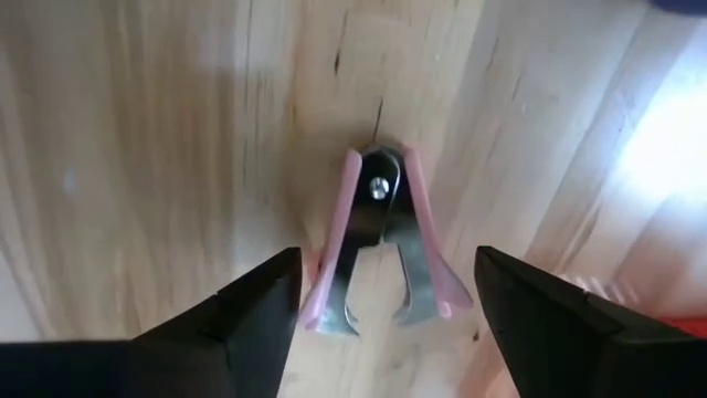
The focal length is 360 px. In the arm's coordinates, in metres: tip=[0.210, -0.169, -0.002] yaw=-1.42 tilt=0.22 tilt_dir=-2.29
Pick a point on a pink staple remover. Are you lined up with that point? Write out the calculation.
Pink staple remover: pixel (381, 211)
Where the gripper would land: (392, 253)
Error right in the picture ≈ -0.004 m
Error up in the picture ≈ 0.015 m
Picture right, in the arm's axes = (cos(yaw), sin(yaw)) = (cos(-1.42), sin(-1.42)) = (0.150, -0.989)
Picture up, in the arm's axes = (-sin(yaw), cos(yaw)) = (0.989, 0.150)
Move = error right × picture right + error up × picture up = -0.004 × (0.150, -0.989) + 0.015 × (0.989, 0.150) = (0.014, 0.006) m
Goal = tip + move = (0.210, -0.169) + (0.014, 0.006) = (0.224, -0.163) m
Distance to move = √(0.014² + 0.006²) = 0.015 m
Lined up (within 0.02 m)? 0.015 < 0.02, so yes
